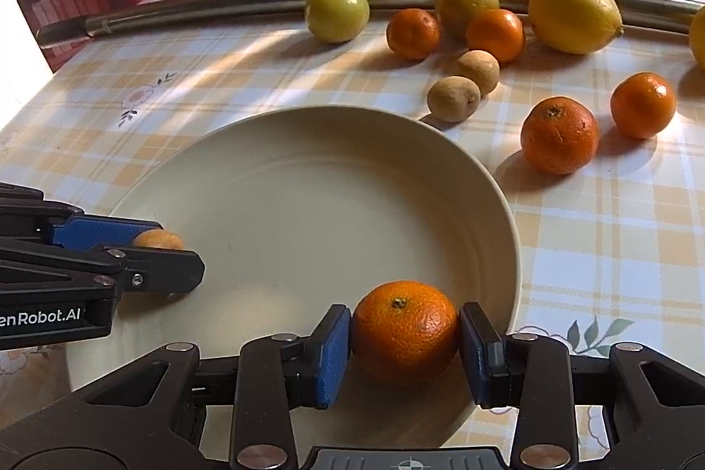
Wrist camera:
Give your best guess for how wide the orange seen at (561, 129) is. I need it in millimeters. approx. 37 millimeters
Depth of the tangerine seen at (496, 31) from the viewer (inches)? approx. 11.2 inches
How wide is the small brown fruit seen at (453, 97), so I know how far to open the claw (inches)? approx. 1.1 inches
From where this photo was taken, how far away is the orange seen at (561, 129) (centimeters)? approx. 21.1 centimeters
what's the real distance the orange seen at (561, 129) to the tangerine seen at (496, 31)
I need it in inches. approx. 4.1 inches
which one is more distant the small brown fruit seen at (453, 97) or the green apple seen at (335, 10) the green apple
